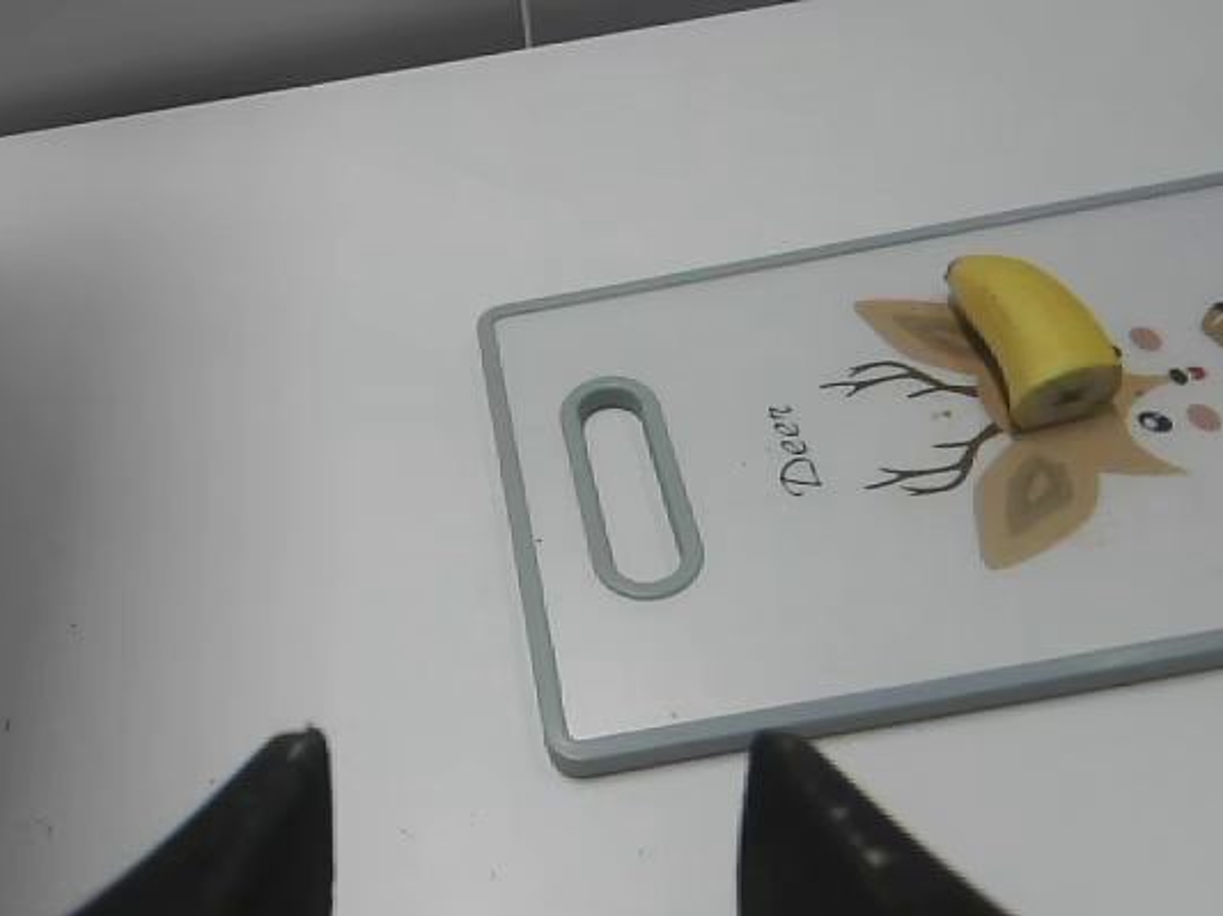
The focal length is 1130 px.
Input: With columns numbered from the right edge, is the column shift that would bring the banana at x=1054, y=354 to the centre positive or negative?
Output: positive
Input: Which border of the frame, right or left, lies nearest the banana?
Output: right
